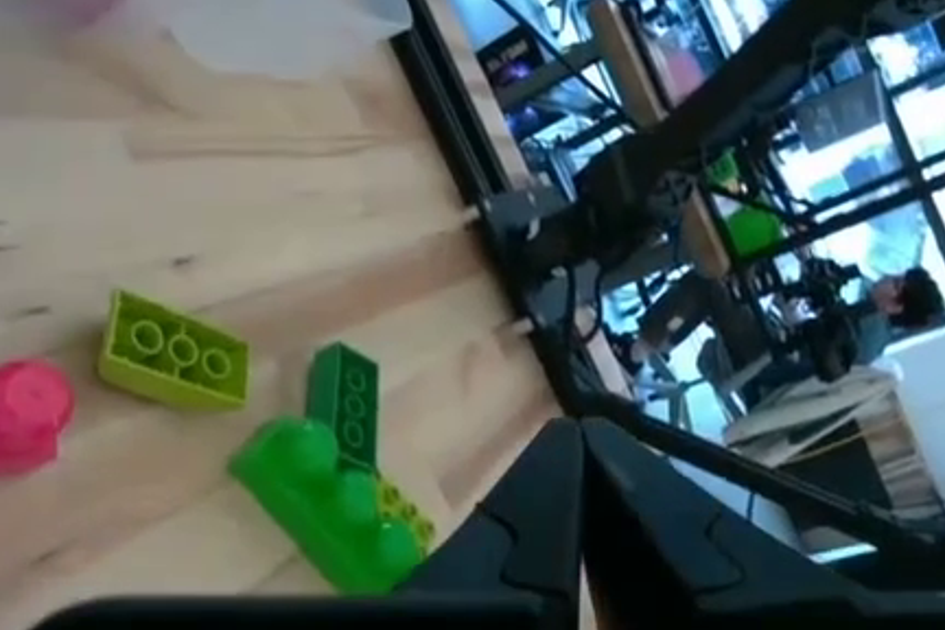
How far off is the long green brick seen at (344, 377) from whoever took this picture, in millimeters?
Approximately 371 millimeters
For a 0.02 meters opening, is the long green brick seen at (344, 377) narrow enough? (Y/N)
N
